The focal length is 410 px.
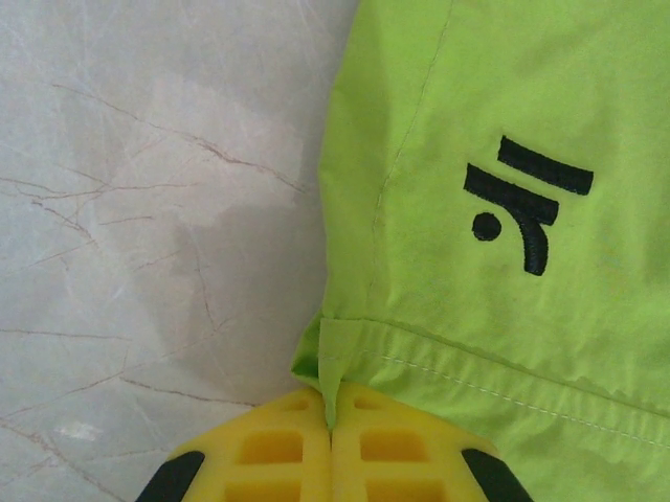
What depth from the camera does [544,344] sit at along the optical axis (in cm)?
10.6

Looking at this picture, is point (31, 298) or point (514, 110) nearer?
point (31, 298)

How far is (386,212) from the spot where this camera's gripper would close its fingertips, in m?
0.046

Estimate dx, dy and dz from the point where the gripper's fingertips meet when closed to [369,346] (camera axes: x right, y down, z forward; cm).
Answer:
(0.8, -1.4, 0.2)

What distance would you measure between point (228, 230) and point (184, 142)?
2.1 cm

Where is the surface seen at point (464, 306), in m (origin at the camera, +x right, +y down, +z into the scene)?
(0.033, 0.013, 0.100)

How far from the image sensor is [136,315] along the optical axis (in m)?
0.087

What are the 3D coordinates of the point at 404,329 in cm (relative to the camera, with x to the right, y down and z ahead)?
(1.8, 1.8, 9.6)

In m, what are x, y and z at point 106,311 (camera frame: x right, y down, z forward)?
(-0.047, 0.012, 0.086)

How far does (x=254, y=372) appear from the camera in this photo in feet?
0.301

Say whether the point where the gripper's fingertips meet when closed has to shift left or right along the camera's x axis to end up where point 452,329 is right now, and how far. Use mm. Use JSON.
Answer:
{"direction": "right", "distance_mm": 29}

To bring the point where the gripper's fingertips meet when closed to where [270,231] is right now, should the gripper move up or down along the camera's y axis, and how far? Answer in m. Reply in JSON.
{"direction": "up", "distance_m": 0.040}

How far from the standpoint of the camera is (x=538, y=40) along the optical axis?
10.5 centimetres

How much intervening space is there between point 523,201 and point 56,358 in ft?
0.371

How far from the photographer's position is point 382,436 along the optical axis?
0.071 meters

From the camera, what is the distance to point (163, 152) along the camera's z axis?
8.8 cm

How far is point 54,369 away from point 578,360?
0.125 m

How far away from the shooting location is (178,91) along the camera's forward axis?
8.8 centimetres

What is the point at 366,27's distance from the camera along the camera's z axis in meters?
0.094

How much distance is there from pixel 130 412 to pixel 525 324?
0.095 metres

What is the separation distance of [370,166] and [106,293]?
0.064 meters

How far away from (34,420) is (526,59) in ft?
0.461

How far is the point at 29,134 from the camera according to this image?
8.3 centimetres
